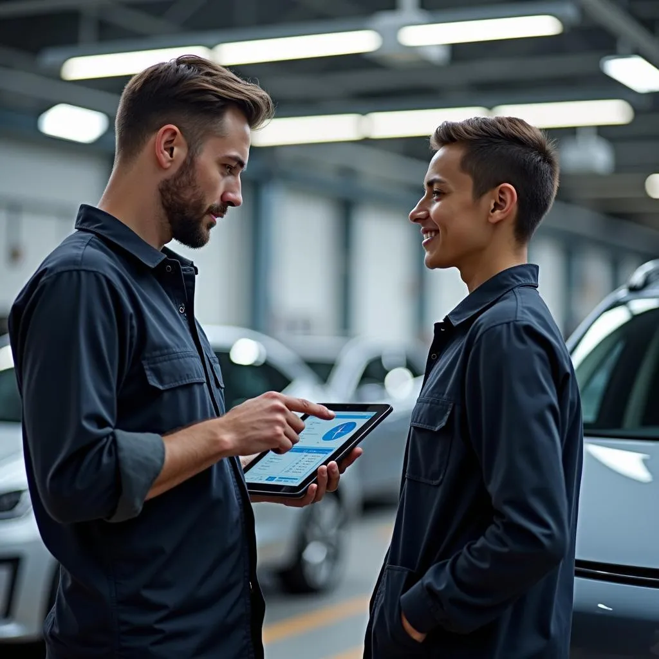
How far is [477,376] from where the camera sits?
1.94m

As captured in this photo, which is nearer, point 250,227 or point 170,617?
point 170,617

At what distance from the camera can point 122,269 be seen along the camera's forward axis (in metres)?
1.97

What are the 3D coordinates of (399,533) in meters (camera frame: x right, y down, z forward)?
(0.14, 0.40, 2.08)

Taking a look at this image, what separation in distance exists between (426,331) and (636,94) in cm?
973

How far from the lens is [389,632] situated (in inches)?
78.7

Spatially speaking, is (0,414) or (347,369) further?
(347,369)

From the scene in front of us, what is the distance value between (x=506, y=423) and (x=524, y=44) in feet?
35.4

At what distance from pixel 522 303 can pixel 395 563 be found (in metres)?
0.56

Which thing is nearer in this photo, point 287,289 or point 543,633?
point 543,633

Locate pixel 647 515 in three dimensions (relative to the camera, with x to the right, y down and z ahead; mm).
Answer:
(840, 492, 2787)

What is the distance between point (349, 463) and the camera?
91.3 inches

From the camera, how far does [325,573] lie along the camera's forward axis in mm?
6434

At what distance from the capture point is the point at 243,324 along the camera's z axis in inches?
634

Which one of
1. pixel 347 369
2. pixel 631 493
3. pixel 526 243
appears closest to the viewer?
pixel 526 243

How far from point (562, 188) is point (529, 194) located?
74.5ft

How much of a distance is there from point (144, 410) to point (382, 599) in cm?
59

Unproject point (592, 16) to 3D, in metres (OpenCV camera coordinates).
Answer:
(2.05, -2.44, 8.22)

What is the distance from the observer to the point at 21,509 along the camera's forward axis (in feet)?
15.0

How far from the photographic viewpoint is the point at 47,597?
453cm

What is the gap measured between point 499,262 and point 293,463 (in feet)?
2.16

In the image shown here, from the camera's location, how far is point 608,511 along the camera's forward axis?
285 cm

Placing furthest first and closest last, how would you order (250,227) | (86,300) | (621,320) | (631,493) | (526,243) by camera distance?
(250,227) > (621,320) > (631,493) > (526,243) > (86,300)
